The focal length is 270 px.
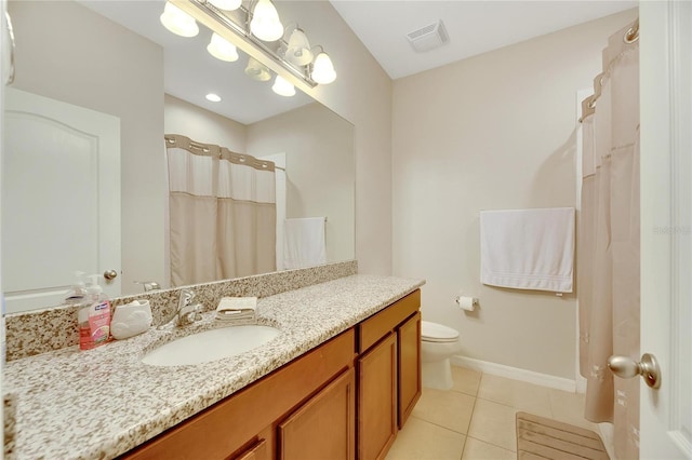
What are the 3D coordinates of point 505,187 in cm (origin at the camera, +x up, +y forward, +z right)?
(33, 213, 124)

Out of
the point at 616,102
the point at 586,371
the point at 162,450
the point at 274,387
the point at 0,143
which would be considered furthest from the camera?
the point at 586,371

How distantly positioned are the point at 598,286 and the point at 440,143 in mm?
1588

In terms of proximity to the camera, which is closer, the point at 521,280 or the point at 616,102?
the point at 616,102

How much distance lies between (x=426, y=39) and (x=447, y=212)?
1.34 meters

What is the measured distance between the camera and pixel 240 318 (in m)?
0.95

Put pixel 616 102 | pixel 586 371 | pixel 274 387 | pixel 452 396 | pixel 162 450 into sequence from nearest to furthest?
pixel 162 450 → pixel 274 387 → pixel 616 102 → pixel 586 371 → pixel 452 396

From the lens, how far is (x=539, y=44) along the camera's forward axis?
6.72 feet

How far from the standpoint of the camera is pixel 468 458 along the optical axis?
4.55 feet

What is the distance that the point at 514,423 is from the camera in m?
1.63

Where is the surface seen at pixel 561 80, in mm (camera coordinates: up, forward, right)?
(1070, 1963, 1542)

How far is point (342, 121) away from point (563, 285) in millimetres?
1926

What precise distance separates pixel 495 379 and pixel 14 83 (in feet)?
9.41

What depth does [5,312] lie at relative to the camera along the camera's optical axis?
26.7 inches

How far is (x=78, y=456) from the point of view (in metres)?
0.39

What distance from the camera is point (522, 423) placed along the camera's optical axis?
5.32 ft

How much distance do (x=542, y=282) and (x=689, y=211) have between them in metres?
1.77

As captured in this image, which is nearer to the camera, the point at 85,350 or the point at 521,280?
the point at 85,350

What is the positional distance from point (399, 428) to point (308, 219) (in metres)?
1.22

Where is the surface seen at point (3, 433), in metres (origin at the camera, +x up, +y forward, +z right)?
(-0.24, 0.32, -0.40)

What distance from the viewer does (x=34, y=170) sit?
71 centimetres

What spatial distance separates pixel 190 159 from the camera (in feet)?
3.53
